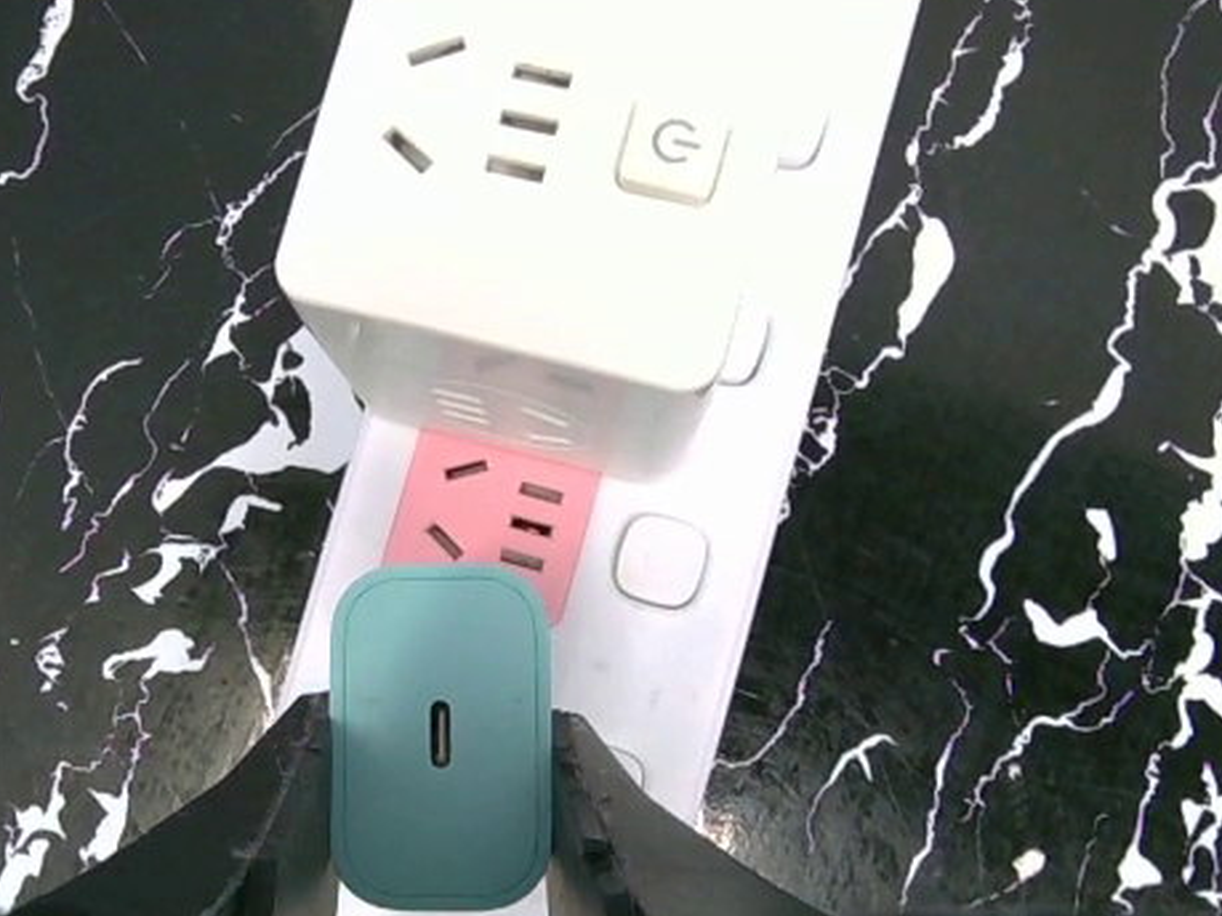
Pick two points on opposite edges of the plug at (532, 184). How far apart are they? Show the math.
Real size ≈ 5.6 cm
Edges: (314, 130), (746, 238)
Size in pixels = √((746 − 314)² + (238 − 130)²) = 445 px
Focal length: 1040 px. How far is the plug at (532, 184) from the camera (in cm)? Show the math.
Depth = focal length × real size ÷ size in pixels = 1040 × 5.6 ÷ 445 = 13.1 cm
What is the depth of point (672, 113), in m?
0.128
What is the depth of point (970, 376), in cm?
21.2
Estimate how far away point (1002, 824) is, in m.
0.206
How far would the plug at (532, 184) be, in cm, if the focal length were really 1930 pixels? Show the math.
Depth = focal length × real size ÷ size in pixels = 1930 × 5.6 ÷ 445 = 24.3 cm
